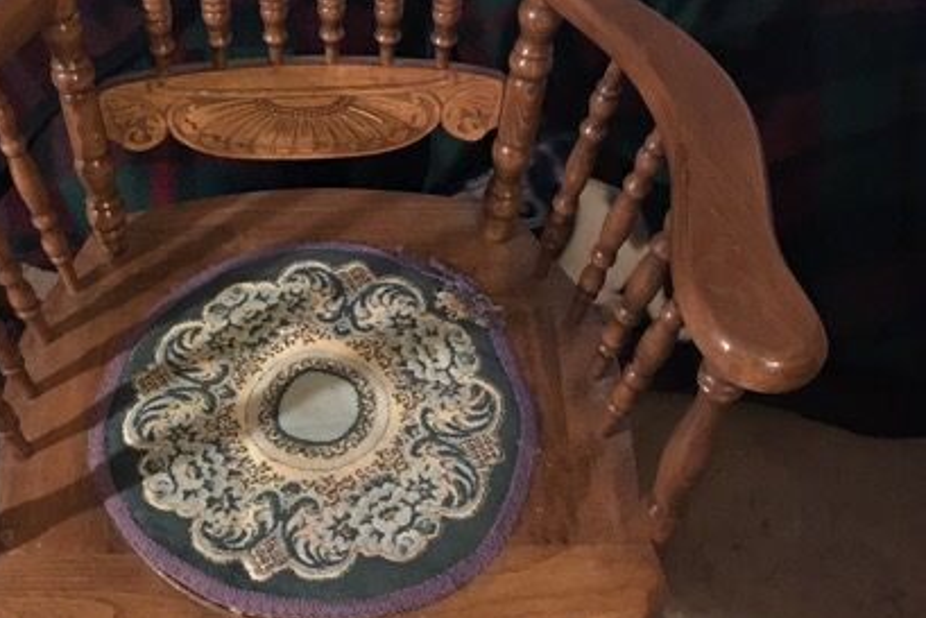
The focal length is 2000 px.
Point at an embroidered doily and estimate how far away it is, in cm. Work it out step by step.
Pixel: (318, 435)
Endpoints: (91, 453), (530, 417)
Apparent span = sqrt((530 - 91)**2 + (453 - 417)**2) = 440 px
Physical span ~ 31.6 cm
Distance = focal length * physical span / apparent span = 2000 * 31.6 / 440 = 143.6 cm
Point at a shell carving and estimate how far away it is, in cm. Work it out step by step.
Pixel: (302, 112)
Endpoints: (103, 116), (496, 103)
Apparent span = sqrt((496 - 103)**2 + (116 - 103)**2) = 393 px
Physical span ~ 30.7 cm
Distance = focal length * physical span / apparent span = 2000 * 30.7 / 393 = 156.2 cm
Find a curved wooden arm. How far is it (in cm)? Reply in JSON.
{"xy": [705, 193], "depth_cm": 126.7}
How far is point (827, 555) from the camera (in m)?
1.903
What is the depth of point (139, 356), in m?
1.488
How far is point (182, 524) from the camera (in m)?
1.383
